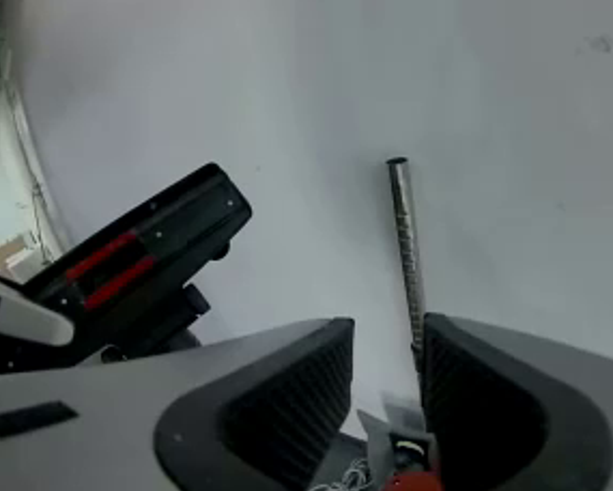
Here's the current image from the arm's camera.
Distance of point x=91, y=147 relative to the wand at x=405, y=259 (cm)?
133.6 centimeters

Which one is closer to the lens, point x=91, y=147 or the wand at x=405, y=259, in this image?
The wand at x=405, y=259

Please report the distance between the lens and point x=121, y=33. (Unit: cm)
73.2 centimeters

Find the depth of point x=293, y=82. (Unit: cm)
46.9 centimeters

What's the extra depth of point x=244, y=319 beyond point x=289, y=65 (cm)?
55.6 centimeters

